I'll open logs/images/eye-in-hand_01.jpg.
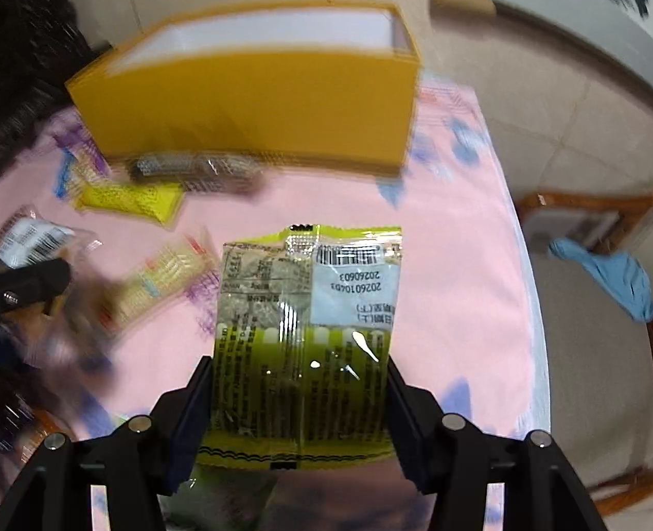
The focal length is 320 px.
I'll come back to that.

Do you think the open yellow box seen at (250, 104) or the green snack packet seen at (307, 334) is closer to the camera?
the green snack packet

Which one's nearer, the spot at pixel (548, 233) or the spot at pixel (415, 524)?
the spot at pixel (415, 524)

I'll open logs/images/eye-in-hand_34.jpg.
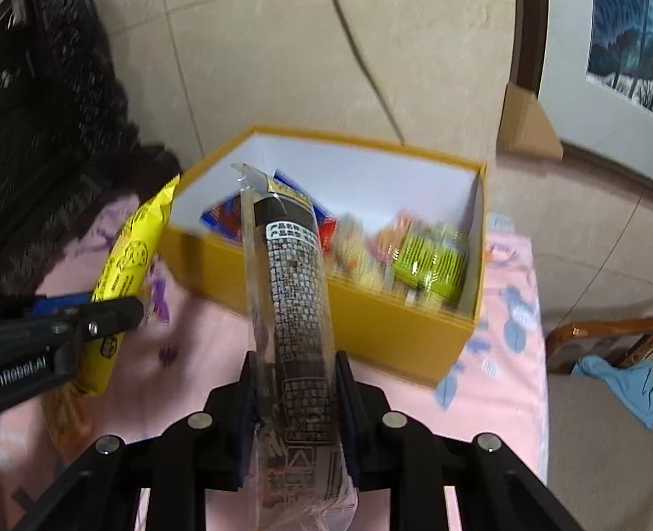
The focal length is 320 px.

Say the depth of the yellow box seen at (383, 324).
23.5 centimeters

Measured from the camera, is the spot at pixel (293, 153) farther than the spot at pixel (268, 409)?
yep

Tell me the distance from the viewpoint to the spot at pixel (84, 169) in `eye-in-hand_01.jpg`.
27.9 centimeters

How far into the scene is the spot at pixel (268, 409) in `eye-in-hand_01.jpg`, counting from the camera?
9.5 centimeters

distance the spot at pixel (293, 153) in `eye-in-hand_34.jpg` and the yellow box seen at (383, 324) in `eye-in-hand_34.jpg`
28.7 centimeters

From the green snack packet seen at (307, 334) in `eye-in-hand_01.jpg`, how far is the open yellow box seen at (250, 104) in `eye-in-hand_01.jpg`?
19.9 centimeters

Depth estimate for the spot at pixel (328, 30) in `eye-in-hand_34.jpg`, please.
32.9 centimeters

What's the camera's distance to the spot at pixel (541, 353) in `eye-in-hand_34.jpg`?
29.1 centimeters

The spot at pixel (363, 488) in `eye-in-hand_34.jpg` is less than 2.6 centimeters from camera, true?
nope

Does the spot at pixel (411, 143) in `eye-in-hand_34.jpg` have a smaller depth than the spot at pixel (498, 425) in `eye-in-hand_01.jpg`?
nope

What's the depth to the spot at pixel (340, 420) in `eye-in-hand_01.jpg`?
9.7 centimeters

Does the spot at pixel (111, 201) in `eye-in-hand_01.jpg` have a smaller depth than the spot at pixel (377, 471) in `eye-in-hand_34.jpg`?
nope

